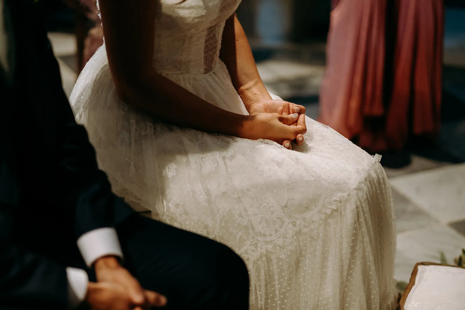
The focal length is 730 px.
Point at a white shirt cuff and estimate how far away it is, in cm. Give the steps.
Position in the image: (99, 245)
Opposite edges: (79, 250), (118, 240)
Size in the image = sqrt((118 - 79)^2 + (250 - 240)^2) = 40 px
Real size ≈ 8.5 cm
Depth = focal length * real size / size in the image = 730 * 8.5 / 40 = 155.1 cm
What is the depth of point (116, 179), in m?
1.86
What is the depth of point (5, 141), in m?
1.49
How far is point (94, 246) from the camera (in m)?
1.54
